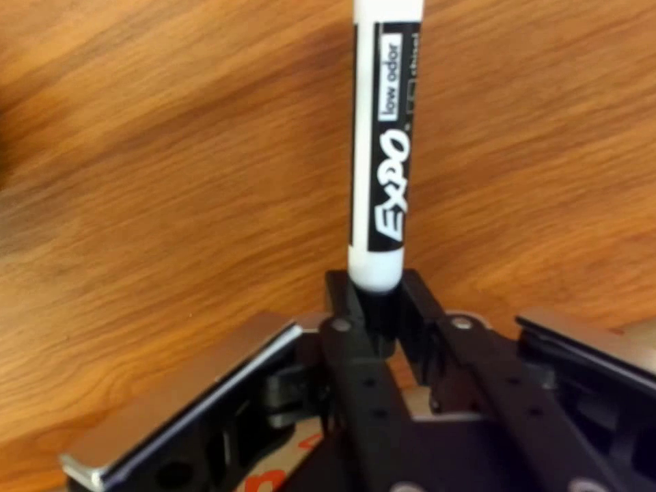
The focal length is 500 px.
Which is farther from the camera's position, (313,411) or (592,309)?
(592,309)

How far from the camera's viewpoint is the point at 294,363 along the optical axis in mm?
121

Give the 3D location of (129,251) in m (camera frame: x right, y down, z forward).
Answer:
(-0.090, 0.003, 0.223)

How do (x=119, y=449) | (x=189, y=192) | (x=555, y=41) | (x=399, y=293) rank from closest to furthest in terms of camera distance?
1. (x=119, y=449)
2. (x=399, y=293)
3. (x=555, y=41)
4. (x=189, y=192)

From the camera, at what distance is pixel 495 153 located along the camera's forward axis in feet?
0.67

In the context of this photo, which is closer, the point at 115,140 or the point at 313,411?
the point at 313,411

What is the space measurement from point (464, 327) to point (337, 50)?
115 millimetres

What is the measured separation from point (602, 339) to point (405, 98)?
7.5 cm

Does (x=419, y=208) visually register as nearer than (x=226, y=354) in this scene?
No

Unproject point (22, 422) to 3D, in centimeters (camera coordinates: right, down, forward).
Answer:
(-16.9, 9.8, 26.6)

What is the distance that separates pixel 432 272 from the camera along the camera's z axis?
0.747 ft

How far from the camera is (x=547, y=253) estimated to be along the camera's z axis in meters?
0.22

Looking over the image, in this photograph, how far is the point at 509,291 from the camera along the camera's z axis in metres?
0.23

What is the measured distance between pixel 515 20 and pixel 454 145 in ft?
0.16

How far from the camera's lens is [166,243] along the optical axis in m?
0.22

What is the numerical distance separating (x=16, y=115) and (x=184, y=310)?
110 mm

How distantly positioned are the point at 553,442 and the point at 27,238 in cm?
22.3

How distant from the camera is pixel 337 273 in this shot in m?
0.17

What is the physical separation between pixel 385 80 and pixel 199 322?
154 millimetres

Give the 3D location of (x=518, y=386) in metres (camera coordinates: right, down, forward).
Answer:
(0.036, 0.026, 0.097)

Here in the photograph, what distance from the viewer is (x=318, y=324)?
0.427 ft

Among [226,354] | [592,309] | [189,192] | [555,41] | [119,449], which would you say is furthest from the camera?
[592,309]

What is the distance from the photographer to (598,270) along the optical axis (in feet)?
0.74
